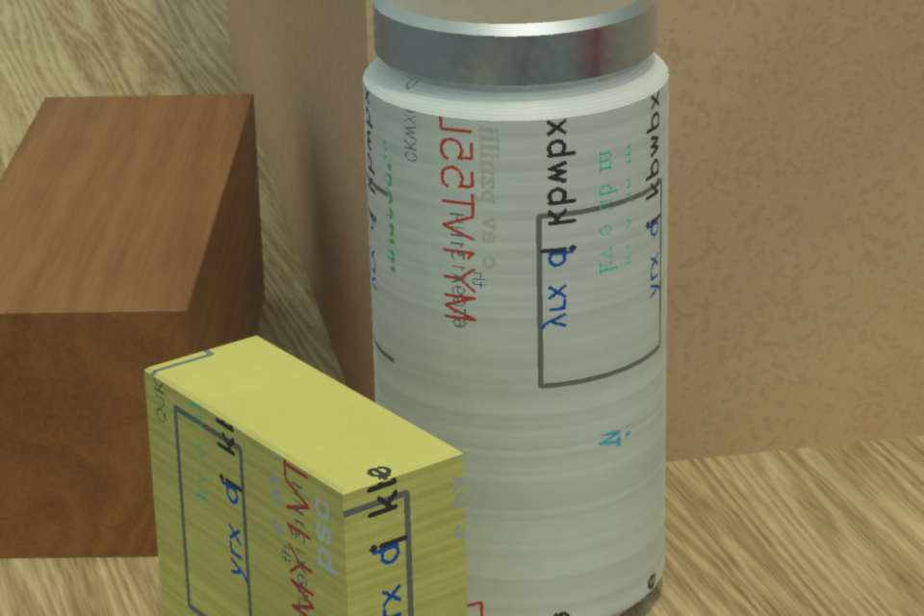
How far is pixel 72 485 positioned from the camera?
63.3 cm

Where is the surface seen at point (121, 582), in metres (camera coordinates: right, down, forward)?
(-0.084, 0.068, 0.628)

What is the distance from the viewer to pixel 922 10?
25.55 inches

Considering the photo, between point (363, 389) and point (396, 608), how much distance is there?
0.667ft

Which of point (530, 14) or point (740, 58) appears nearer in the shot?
point (530, 14)

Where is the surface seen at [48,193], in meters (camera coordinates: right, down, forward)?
(-0.113, -0.031, 0.693)

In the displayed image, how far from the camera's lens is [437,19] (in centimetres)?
54.4

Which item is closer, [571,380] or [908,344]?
[571,380]

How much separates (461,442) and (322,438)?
78 mm

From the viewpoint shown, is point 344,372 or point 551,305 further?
point 344,372

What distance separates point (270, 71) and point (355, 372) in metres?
0.193

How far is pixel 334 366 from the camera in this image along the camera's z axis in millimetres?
749

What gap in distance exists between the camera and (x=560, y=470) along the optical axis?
0.575m

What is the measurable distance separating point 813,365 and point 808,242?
1.41 inches

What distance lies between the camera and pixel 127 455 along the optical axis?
0.630 m

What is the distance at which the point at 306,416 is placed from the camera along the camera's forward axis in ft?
1.677

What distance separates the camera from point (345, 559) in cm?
48.6
